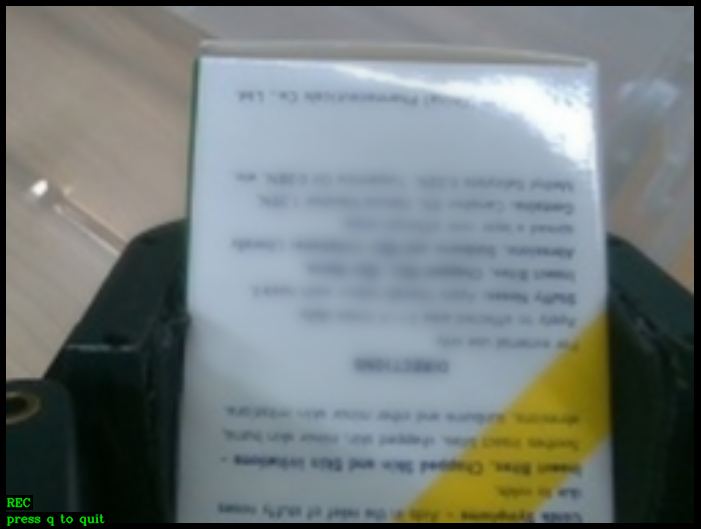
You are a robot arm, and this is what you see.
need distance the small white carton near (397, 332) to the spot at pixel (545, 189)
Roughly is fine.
24 mm
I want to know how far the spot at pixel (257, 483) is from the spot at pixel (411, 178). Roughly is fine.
38 mm
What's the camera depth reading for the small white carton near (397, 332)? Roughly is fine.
83 mm
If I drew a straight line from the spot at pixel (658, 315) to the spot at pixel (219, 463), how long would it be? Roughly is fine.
49 mm
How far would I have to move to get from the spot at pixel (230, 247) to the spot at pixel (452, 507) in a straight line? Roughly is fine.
37 mm
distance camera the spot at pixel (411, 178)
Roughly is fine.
86 mm
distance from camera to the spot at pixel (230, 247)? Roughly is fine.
84 mm
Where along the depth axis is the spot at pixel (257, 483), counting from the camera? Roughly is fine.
80 mm
